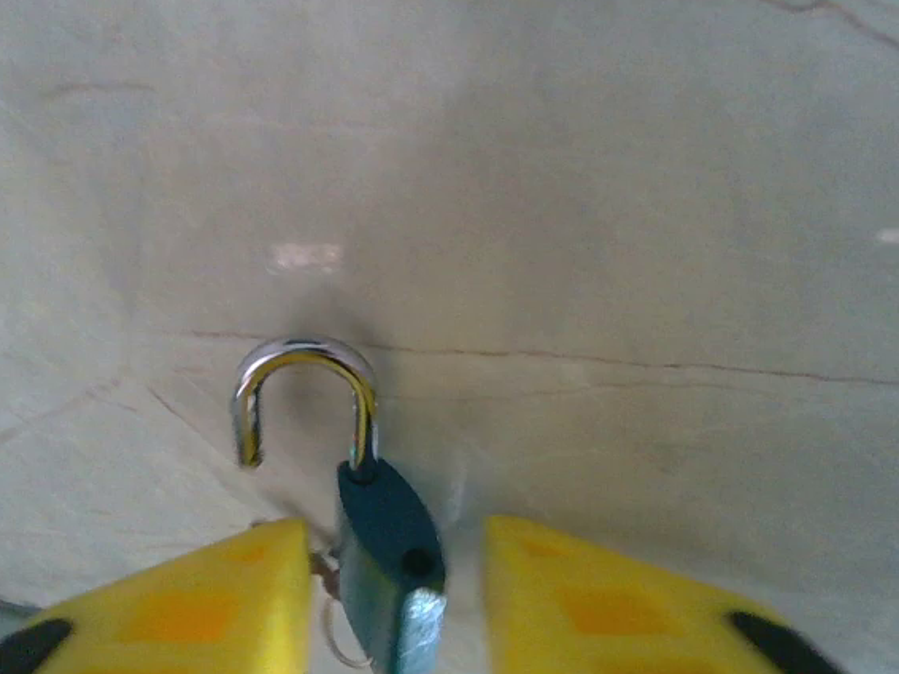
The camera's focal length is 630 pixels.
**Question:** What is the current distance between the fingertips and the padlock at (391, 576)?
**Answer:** 1.0 centimetres.

